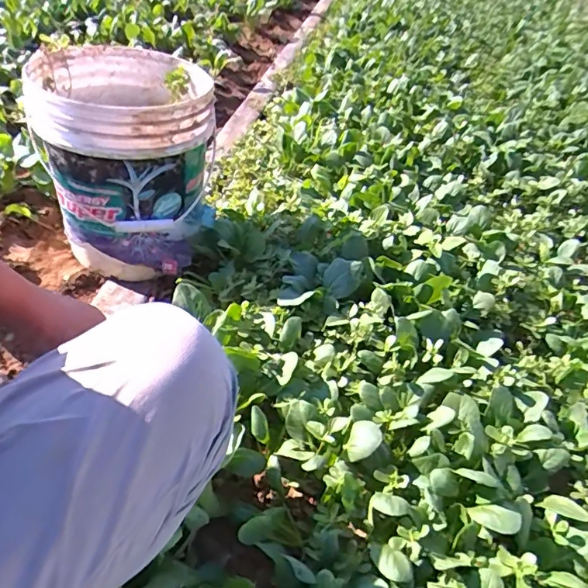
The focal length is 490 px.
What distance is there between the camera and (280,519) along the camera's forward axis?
61.3 cm

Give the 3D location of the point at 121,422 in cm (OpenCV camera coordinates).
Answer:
(-10.7, 8.0, 30.5)

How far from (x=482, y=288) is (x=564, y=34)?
1899 mm

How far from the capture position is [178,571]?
1.667ft

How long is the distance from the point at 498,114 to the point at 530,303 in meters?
0.84

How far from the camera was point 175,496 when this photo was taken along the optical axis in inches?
13.40

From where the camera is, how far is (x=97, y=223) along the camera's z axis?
0.91 meters

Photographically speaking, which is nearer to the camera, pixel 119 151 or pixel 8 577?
pixel 8 577

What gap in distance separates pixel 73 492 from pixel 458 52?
2338 mm

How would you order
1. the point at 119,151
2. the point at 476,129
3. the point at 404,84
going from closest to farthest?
the point at 119,151 → the point at 476,129 → the point at 404,84

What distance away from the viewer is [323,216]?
105.3 centimetres

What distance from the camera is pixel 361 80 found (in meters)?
1.70

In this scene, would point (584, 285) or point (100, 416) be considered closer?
point (100, 416)

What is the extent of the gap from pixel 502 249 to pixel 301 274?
1.417 feet

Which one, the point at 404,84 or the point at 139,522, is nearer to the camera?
the point at 139,522

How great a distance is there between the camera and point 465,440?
2.145ft

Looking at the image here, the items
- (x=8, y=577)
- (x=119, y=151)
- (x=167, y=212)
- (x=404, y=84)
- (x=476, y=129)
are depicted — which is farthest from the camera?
(x=404, y=84)

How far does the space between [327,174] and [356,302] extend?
1.624ft

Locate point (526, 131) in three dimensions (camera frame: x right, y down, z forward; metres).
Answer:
(0.689, -0.482, 1.455)

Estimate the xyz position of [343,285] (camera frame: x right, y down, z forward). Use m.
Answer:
(0.087, -0.014, 0.869)

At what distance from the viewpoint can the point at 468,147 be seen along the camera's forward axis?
51.64 inches

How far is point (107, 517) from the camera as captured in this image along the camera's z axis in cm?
29.7

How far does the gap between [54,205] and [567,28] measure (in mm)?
2320
